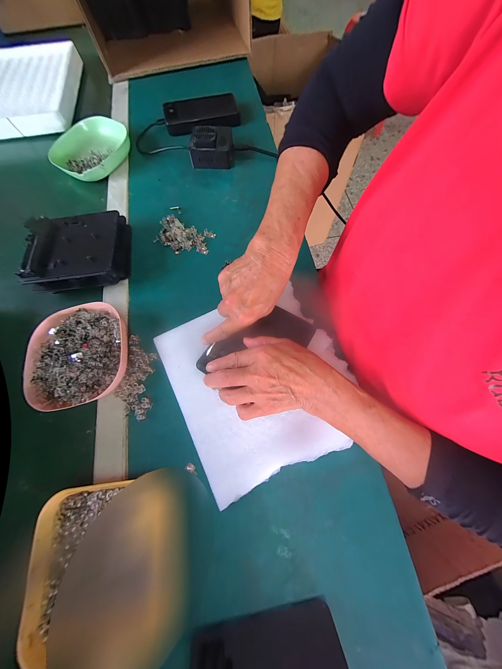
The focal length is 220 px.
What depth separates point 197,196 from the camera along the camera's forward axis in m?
0.401

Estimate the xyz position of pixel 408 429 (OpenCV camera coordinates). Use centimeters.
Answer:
(15.8, 9.4, 21.5)

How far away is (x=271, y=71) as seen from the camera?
885mm

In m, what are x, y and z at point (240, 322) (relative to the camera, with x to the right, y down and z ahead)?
(-0.012, -0.014, 0.253)

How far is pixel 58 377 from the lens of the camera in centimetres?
27.1

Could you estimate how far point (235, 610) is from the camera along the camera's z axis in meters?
0.217

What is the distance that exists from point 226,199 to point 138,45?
606 millimetres

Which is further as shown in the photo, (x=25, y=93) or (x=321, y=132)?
(x=25, y=93)

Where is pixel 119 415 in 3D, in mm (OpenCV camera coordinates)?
(-170, 105, 279)

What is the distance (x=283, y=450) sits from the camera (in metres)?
0.258

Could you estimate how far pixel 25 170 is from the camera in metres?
0.440

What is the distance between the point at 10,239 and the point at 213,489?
53.9 cm

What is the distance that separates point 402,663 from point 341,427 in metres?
0.222

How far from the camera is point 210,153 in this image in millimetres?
401

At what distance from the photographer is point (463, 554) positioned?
333 mm

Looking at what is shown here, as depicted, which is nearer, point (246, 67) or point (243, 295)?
point (243, 295)

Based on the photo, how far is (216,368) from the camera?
267 millimetres

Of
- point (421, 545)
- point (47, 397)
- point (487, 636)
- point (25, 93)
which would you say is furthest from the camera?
point (487, 636)

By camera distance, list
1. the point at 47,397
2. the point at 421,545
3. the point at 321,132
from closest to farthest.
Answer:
the point at 321,132, the point at 47,397, the point at 421,545

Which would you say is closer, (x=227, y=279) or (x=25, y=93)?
(x=227, y=279)

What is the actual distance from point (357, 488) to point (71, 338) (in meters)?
0.409

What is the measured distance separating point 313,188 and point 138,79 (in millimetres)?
633

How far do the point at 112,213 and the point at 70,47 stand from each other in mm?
579
